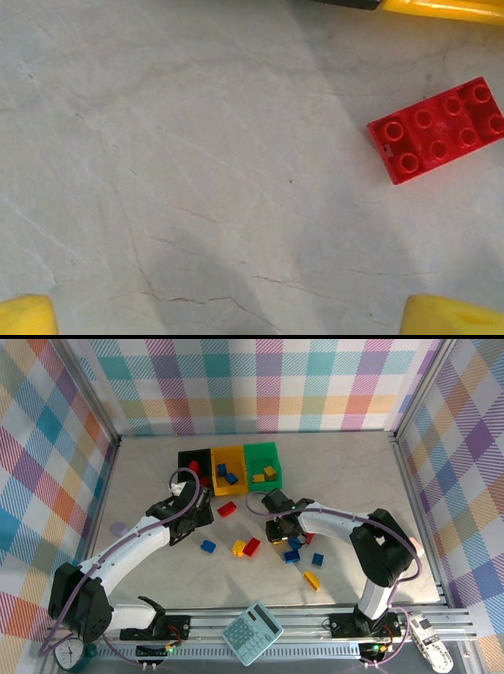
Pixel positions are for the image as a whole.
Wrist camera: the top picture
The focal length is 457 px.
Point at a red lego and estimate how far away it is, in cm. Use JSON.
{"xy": [440, 131], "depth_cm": 21.4}
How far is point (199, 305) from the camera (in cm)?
21.5
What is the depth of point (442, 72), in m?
0.241
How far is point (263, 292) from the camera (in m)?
0.218
